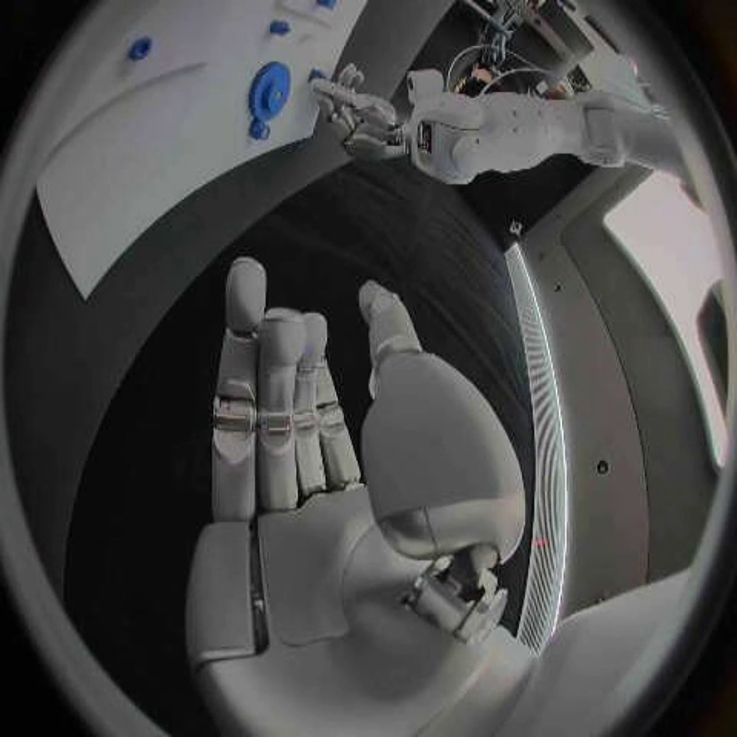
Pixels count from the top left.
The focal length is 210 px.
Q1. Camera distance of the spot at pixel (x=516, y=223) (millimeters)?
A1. The spot at pixel (x=516, y=223) appears at a camera distance of 2166 millimeters.

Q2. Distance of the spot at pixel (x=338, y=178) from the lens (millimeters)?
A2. Relative to the camera, the spot at pixel (x=338, y=178) sits at a depth of 1025 millimeters.

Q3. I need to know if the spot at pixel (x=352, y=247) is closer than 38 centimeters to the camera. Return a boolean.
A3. false

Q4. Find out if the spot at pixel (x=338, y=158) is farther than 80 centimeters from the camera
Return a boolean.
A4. false

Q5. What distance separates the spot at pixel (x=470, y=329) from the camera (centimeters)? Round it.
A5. Along the camera's viewing axis, the spot at pixel (x=470, y=329) is 115 centimeters out.

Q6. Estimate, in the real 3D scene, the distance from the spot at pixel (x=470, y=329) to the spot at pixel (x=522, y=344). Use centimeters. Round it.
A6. distance from the spot at pixel (x=470, y=329) to the spot at pixel (x=522, y=344) is roughly 91 centimeters

